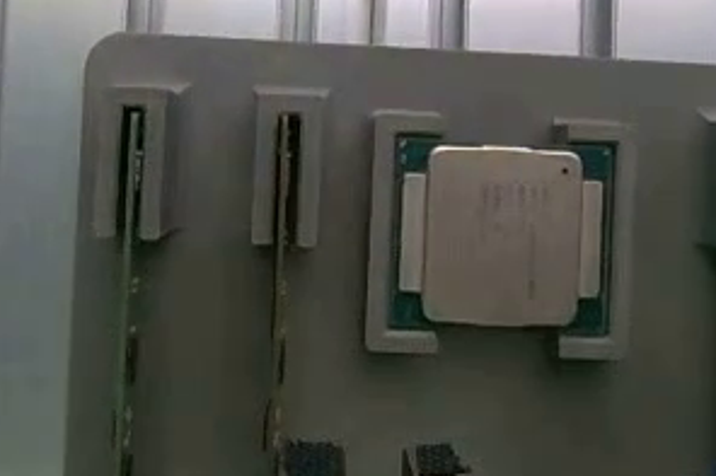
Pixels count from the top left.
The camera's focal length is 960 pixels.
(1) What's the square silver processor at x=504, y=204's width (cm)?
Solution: Approximately 3.7 cm
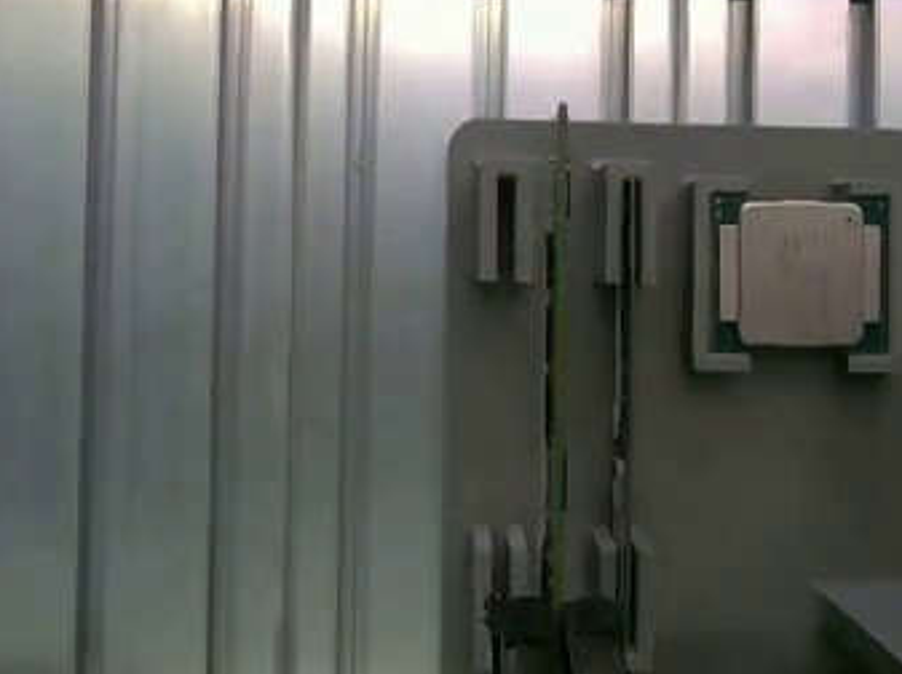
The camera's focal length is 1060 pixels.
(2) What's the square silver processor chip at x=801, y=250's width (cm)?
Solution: Approximately 3.7 cm
